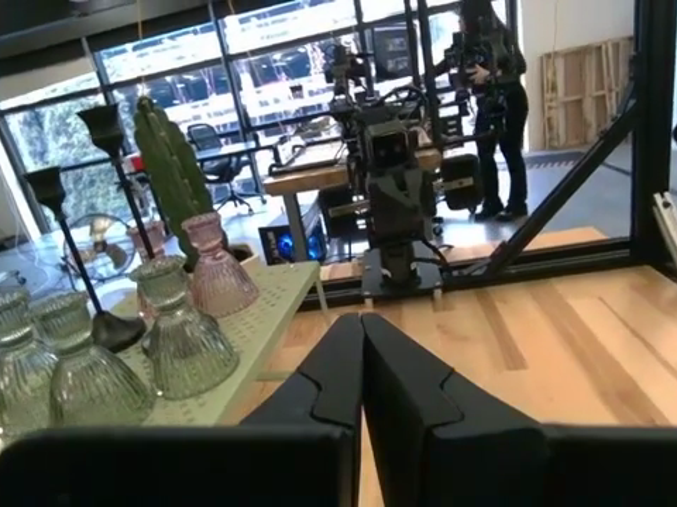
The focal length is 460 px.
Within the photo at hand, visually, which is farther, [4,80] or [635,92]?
[4,80]

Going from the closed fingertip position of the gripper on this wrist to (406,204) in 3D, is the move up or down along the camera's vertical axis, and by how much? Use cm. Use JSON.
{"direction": "up", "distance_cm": 7.7}

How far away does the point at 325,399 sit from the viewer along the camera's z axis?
65 millimetres

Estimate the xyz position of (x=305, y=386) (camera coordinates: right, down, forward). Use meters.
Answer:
(-0.005, 0.020, 0.069)

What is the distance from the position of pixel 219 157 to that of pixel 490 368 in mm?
4135

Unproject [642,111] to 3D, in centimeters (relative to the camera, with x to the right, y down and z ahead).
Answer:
(40.4, -18.9, 62.1)

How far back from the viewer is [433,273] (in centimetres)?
75.1

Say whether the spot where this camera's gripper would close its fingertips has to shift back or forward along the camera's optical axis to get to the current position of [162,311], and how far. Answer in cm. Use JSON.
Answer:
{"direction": "forward", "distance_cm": 21.9}

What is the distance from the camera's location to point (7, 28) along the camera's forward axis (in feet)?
13.47

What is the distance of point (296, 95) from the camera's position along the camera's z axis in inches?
162.60

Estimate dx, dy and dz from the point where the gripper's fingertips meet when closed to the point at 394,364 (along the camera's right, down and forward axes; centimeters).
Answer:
(0.4, -0.2, -3.2)

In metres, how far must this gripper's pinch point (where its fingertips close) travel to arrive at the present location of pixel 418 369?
0.04

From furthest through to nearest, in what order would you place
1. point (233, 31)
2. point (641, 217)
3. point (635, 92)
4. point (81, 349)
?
point (233, 31) → point (641, 217) → point (635, 92) → point (81, 349)

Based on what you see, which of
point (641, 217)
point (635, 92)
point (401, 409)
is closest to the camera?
point (401, 409)

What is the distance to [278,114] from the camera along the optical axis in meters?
4.20

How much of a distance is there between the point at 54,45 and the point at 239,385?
16.612 feet

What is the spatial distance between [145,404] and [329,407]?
30.0 cm

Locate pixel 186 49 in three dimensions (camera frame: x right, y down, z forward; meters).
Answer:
(-1.396, -1.872, 4.145)

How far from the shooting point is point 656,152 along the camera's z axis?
64.2cm

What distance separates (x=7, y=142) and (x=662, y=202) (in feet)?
17.82

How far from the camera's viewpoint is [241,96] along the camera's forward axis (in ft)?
13.74

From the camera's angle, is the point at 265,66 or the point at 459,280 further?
the point at 265,66

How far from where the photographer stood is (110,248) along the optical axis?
3.54m

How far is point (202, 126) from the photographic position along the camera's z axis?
4.33 metres

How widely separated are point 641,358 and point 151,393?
50.1cm

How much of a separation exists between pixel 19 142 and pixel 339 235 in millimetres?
5133

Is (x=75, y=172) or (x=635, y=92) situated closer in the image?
(x=635, y=92)
